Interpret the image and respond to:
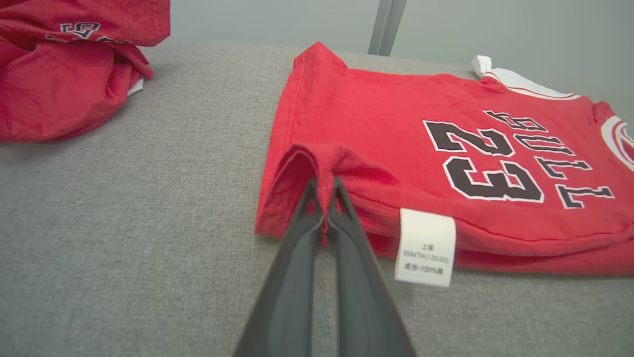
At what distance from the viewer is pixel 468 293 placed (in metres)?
0.135

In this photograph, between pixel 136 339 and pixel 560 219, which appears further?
pixel 560 219

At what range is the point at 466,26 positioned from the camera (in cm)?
64.3

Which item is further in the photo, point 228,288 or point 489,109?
point 489,109

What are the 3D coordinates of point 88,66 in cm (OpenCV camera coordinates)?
(-18.2, -8.3, 18.5)

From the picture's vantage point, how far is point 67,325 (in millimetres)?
107

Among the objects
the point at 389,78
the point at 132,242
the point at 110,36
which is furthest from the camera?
the point at 389,78

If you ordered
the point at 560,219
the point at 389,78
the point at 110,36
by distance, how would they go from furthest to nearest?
the point at 389,78 > the point at 110,36 > the point at 560,219

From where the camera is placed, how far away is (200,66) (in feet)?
0.887

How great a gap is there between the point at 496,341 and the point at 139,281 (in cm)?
18.9

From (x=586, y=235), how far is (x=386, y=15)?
63.8 cm

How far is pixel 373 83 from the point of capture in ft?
0.915

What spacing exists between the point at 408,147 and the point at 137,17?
0.853 feet

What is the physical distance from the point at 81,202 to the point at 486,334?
0.807 feet

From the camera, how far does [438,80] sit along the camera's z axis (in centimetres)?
29.2

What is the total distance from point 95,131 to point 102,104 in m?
0.022

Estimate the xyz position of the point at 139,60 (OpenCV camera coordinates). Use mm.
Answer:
(-175, -109, 234)

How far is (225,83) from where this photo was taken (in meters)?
0.249

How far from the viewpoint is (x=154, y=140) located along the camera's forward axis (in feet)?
0.604

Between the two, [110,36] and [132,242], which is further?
[110,36]

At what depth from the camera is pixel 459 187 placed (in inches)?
6.95

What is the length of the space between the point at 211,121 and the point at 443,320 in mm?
213

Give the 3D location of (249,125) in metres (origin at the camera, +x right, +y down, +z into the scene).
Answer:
(-0.057, -0.038, 0.206)
